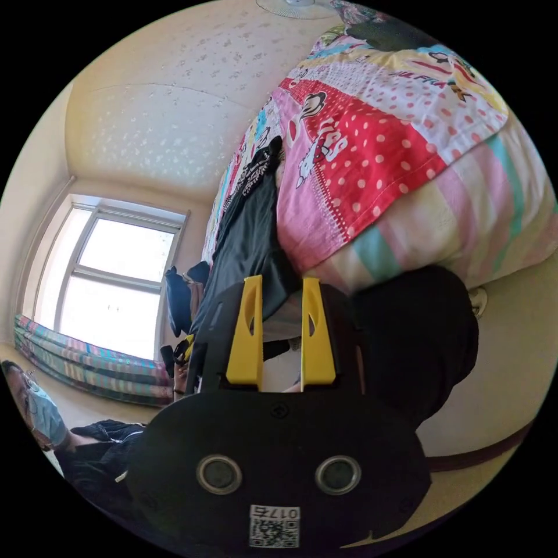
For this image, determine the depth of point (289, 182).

~21.9 centimeters.

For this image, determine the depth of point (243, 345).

~7.2 centimeters.

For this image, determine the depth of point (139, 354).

~111.7 centimeters.

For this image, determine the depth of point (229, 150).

~121.2 centimeters.

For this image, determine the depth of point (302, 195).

~17.2 centimeters.

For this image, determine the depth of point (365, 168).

~10.1 centimeters.

